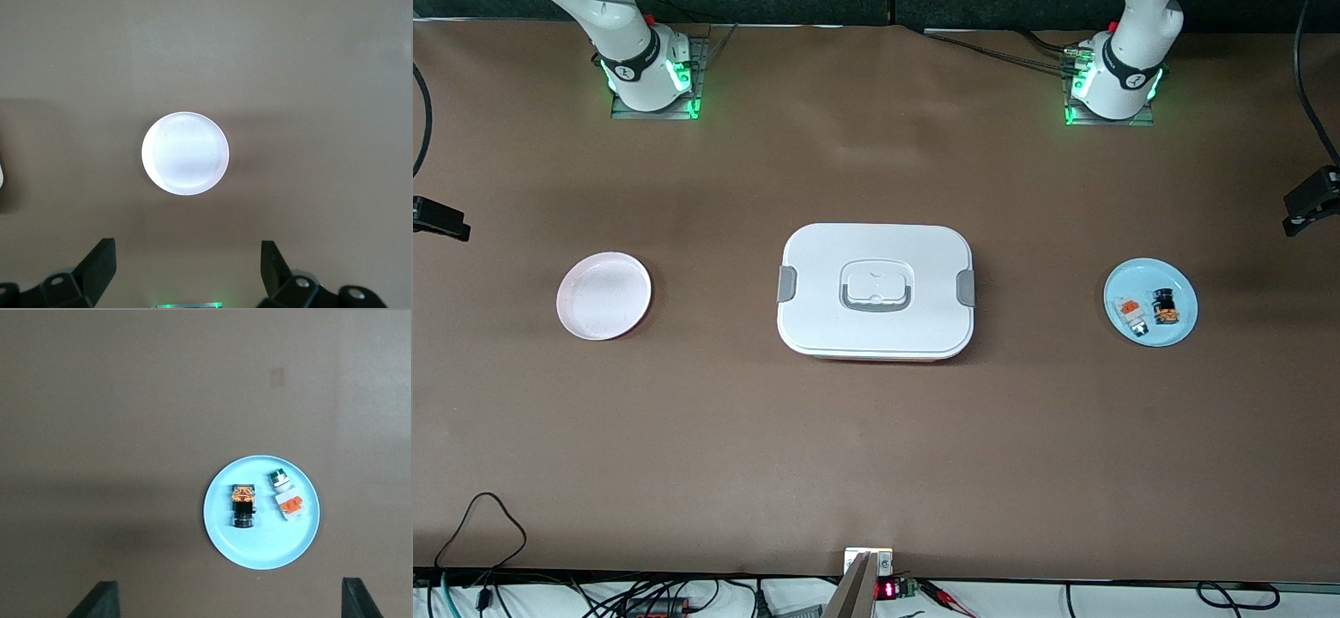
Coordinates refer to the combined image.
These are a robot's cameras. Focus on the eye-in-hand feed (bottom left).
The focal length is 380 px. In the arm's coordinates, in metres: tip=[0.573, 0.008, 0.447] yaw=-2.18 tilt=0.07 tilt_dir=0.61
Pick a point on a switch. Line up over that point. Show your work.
Switch: at (243, 504)
Where the gripper would land: (270, 464)
Offset right in the picture ≈ -0.042 m
Offset up in the picture ≈ -0.059 m
Picture right, in the arm's axes = (cos(yaw), sin(yaw)) = (cos(-2.18), sin(-2.18)) = (-0.572, -0.820)
Picture up, in the arm's axes = (-sin(yaw), cos(yaw)) = (0.820, -0.572)
Move = offset right × picture right + offset up × picture up = -0.042 × (-0.572, -0.820) + (-0.059) × (0.820, -0.572) = (-0.024, 0.068) m
Target = tip + move = (0.573, 0.008) + (-0.024, 0.068) = (0.549, 0.076) m
Distance to move = √((-0.024)² + 0.068²) = 0.072 m
Already lined up (within 0.02 m)? 0.072 ≥ 0.02, so no
